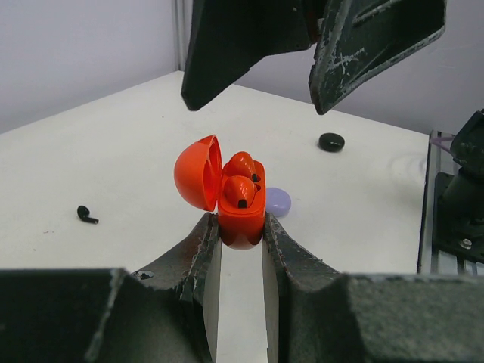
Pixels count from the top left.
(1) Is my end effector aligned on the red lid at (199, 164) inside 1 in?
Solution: No.
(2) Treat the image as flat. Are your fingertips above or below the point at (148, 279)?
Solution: In the image, the fingertips are above the point at (148, 279).
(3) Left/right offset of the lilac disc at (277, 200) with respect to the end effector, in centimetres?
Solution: For the fingers to line up with the lilac disc at (277, 200), the hand should shift 4.7 cm right.
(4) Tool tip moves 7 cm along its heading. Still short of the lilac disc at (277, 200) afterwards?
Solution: Yes.
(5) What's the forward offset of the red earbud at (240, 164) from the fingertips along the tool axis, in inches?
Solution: The gripper's remaining advance to be level with the red earbud at (240, 164) is 0.4 in.
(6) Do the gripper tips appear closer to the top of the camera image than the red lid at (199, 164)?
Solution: No.
